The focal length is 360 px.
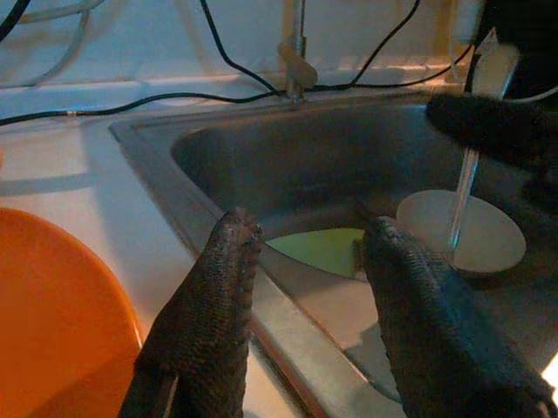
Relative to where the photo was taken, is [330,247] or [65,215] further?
[330,247]

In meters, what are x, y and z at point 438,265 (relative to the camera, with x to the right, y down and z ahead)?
(0.032, 0.011, 0.072)

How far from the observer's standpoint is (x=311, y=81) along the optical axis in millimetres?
485

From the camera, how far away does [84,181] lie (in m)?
0.277

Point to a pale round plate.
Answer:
[488,230]

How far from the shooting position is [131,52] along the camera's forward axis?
44.3cm

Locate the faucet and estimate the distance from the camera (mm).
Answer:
(296, 61), 464 mm

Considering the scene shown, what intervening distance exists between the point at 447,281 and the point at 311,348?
0.292 feet

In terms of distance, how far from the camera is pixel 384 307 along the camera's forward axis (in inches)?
3.19

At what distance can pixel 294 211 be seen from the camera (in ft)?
1.768

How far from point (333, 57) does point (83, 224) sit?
0.503 meters

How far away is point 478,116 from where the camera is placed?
17.2 centimetres

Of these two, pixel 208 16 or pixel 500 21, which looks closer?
pixel 208 16

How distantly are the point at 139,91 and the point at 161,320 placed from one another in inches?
18.03

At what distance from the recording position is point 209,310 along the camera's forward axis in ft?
0.211

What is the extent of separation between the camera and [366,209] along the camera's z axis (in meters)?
0.573

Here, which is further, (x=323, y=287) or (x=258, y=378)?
(x=323, y=287)

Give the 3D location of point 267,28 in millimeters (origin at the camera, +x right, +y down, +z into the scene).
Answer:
(-23, -269, 516)

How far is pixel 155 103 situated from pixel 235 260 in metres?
0.447
